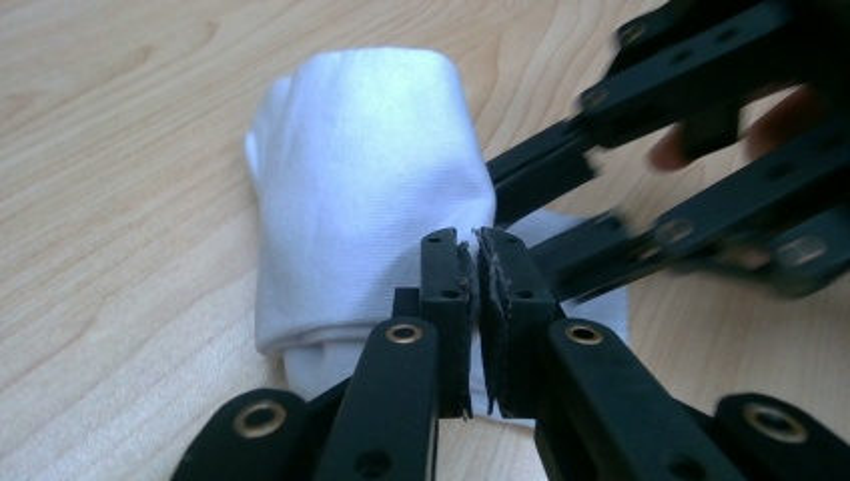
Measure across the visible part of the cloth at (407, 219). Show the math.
True span ≈ 5.5 cm
Edges: (263, 227), (492, 215)
Apparent span = √((492 - 263)² + (227 - 215)²) = 229 px
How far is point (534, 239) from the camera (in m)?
0.175
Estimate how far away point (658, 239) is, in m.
0.098
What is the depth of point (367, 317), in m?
0.093
